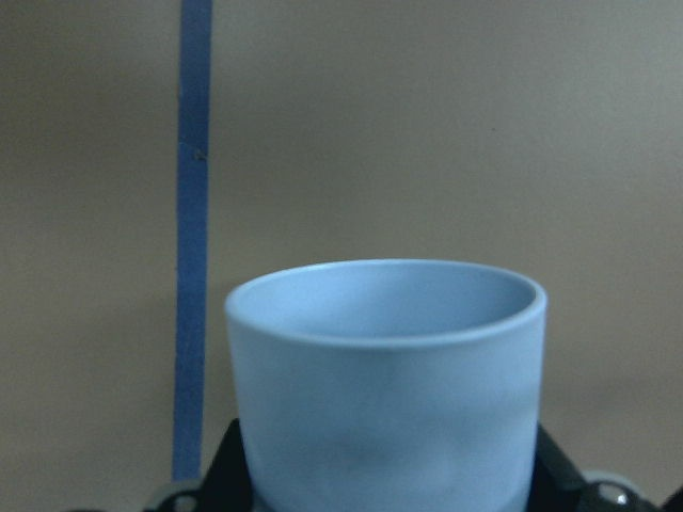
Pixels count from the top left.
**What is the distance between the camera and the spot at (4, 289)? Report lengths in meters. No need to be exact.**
0.16 m

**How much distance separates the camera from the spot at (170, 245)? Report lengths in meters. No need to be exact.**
0.17 m

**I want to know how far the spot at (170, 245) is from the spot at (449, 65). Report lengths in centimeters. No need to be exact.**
12 cm

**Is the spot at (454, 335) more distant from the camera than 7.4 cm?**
Yes

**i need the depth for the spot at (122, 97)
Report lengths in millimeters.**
162 mm

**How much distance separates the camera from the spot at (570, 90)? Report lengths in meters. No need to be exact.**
0.19 m

